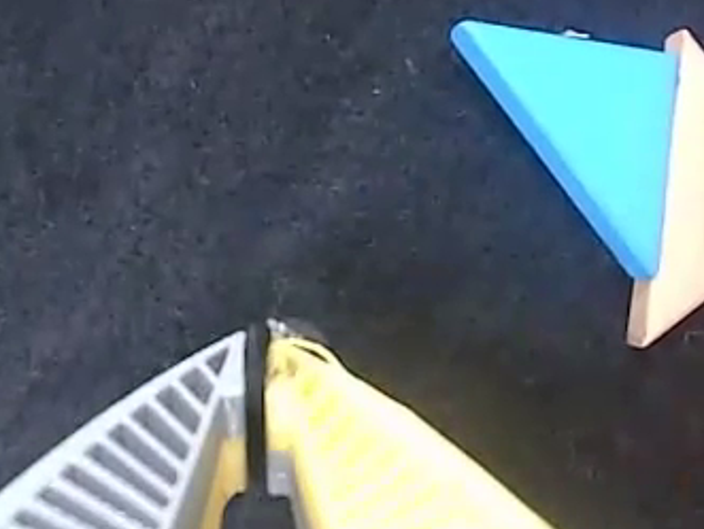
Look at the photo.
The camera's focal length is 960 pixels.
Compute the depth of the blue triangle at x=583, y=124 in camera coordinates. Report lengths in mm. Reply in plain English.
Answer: Seen from the camera, the blue triangle at x=583, y=124 lies at a depth of 149 millimeters.
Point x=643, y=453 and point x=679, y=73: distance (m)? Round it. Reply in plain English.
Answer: Point x=643, y=453 and point x=679, y=73 are 0.06 meters apart.
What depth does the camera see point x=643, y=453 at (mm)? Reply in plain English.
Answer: Point x=643, y=453 is at a depth of 157 millimeters.
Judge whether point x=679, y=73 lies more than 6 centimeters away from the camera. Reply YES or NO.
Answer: YES
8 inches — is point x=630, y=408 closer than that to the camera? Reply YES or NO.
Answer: YES
